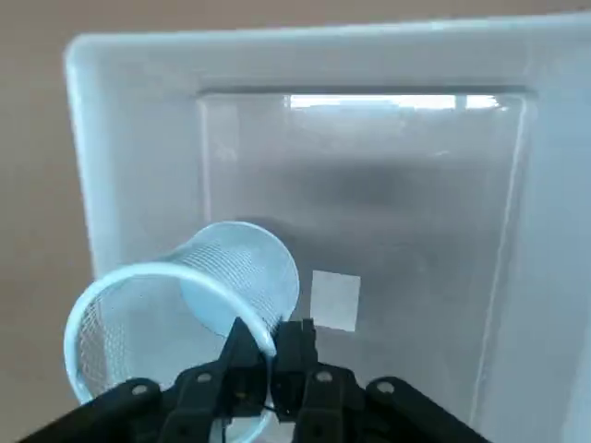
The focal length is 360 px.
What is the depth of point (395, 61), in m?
0.23
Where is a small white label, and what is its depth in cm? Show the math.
Pixel: (335, 291)
Edge pixels: (311, 298), (357, 304)
Span in pixels = sqrt((357 - 311)^2 + (304 - 298)^2) = 46 px
Real span ≈ 3.5 cm
Distance = focal length * real span / span in pixels = 360 * 3.5 / 46 = 27.4 cm
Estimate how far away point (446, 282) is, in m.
0.25
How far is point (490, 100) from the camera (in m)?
0.22
